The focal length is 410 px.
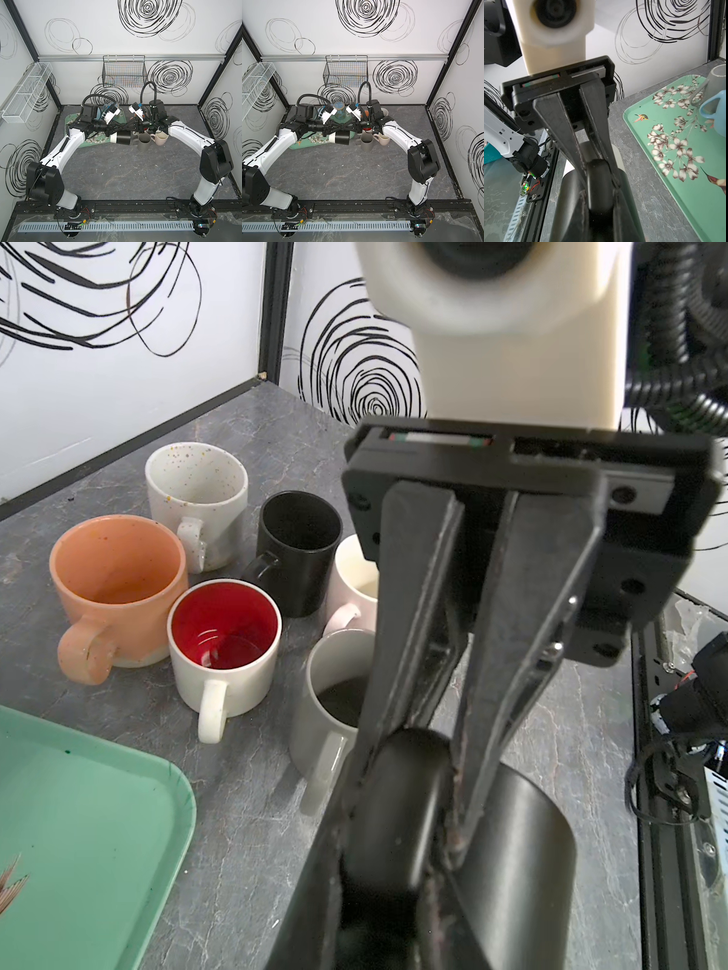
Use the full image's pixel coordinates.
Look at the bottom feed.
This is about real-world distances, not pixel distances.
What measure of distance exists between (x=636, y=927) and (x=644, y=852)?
0.224 feet

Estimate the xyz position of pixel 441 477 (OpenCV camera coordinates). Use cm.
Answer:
(2.1, -3.1, 10.6)

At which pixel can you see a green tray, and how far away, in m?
(54,810), 0.290 m

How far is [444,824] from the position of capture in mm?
84

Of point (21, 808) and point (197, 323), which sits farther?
point (197, 323)

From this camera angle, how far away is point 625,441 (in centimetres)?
9.9

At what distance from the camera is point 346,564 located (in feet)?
1.271

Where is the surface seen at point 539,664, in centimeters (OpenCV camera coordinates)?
(4.9, 1.5, 11.1)

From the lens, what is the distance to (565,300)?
0.209 feet

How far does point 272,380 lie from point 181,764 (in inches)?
26.31

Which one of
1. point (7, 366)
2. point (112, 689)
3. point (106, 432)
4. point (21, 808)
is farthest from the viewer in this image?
point (106, 432)

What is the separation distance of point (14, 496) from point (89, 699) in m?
0.273

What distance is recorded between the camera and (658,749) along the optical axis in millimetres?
451

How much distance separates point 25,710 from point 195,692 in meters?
0.130

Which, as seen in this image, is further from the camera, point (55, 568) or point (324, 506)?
point (324, 506)

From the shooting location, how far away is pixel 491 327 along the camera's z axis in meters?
0.071

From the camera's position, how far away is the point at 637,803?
0.419 meters

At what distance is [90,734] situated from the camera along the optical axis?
30.8 cm
